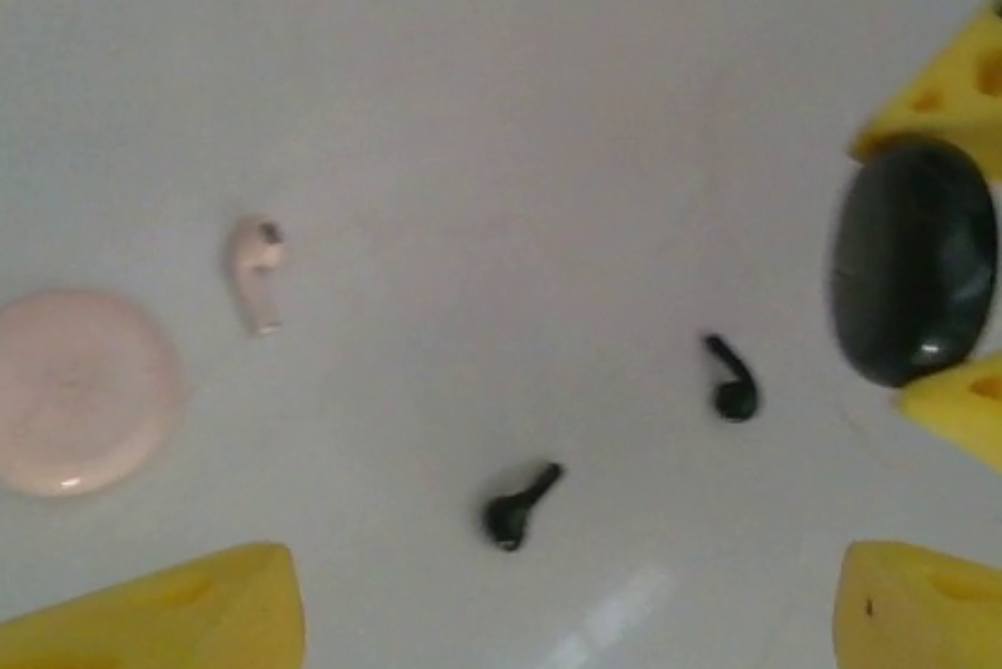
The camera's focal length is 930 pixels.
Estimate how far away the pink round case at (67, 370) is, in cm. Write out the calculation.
Physical size ≈ 4.8 cm
Edges: (67, 289), (67, 495)
Apparent size = 495 - 289 = 206 px
Depth = focal length * physical size / apparent size = 930 * 4.8 / 206 = 21.7 cm
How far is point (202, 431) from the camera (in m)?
0.246
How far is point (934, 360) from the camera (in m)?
0.167
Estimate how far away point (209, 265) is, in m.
0.257
